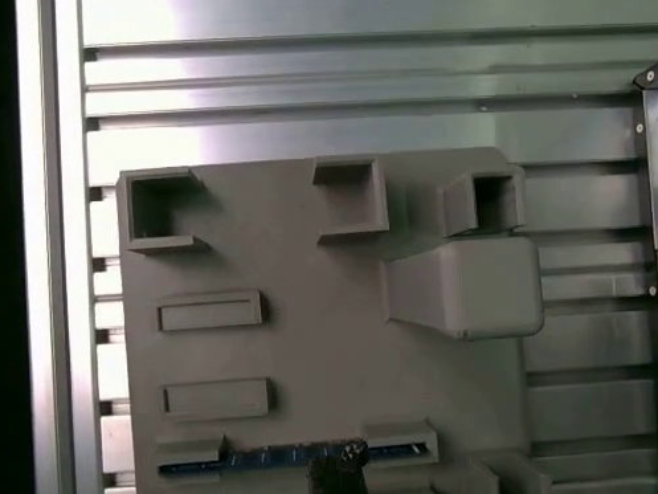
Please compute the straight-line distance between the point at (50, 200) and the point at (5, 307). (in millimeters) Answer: around 933 millimeters
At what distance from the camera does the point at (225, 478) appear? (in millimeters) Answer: around 274 millimeters
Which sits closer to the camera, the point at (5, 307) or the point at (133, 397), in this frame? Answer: the point at (133, 397)
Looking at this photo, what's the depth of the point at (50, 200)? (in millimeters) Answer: around 286 millimeters
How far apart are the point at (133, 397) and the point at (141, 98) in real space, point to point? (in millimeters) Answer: around 166 millimeters
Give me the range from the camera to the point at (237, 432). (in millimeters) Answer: around 276 millimeters
